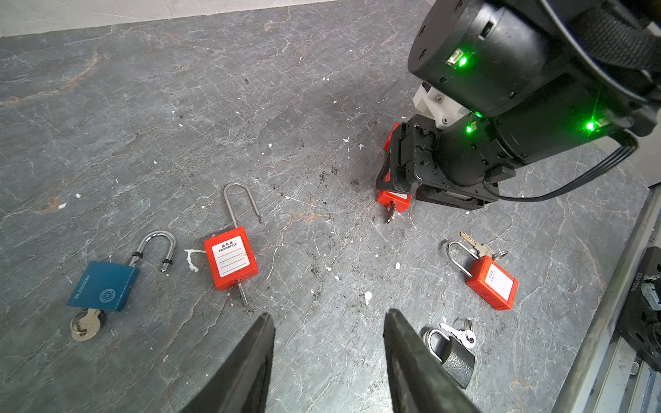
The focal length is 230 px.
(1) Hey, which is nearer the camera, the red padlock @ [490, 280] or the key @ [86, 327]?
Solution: That's the key.
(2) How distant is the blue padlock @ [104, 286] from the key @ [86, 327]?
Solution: My estimate is 30 millimeters.
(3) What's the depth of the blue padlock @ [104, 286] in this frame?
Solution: It's about 196 millimeters away.
